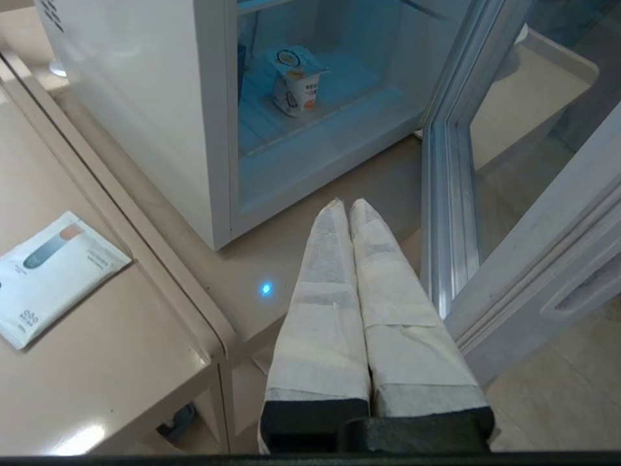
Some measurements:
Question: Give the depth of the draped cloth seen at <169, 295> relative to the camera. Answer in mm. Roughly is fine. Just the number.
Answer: not in view

Question: What's the 3D distance the fridge seen at <143, 97> to the point at <102, 211>? Answer in mm. Roughly is fine. Just the number.
Answer: 139

Question: Depth to the small carton, please. Answer in mm. Roughly is fine. Just the number.
Answer: 471

Question: Do you have the open door in sight? (yes/no)
Answer: yes

